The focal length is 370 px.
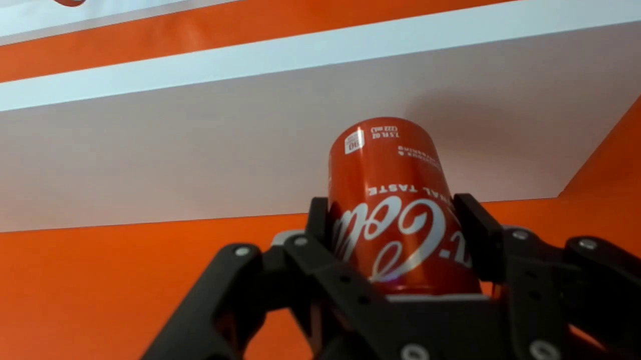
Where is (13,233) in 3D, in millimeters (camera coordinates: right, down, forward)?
(-375, 63, 446)

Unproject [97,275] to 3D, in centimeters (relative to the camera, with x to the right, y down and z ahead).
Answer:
(-24.1, 10.2, 39.4)

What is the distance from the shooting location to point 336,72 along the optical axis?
0.646 feet

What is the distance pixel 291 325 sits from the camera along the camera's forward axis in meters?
0.33

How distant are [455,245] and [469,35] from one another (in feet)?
0.36

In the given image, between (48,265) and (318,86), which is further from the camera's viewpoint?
(48,265)

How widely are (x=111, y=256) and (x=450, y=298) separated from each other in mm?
404

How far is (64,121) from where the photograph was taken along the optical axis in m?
0.24

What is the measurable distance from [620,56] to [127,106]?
0.895 ft

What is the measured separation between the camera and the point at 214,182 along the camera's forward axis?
315 millimetres

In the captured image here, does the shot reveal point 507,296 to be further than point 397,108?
No

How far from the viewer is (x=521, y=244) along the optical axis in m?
0.12

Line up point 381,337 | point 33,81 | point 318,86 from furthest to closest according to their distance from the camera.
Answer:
point 33,81
point 318,86
point 381,337

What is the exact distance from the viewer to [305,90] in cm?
21.0

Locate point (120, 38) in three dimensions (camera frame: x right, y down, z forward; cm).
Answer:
(-35.1, -24.8, 63.8)

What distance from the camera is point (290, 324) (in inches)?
13.02

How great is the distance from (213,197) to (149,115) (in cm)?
12.3

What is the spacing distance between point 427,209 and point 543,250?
0.04 m

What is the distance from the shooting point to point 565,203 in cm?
33.4

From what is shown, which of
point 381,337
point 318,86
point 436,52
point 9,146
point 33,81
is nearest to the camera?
point 381,337

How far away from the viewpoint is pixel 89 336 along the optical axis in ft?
1.20

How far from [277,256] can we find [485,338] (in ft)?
0.22

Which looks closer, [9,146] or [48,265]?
[9,146]
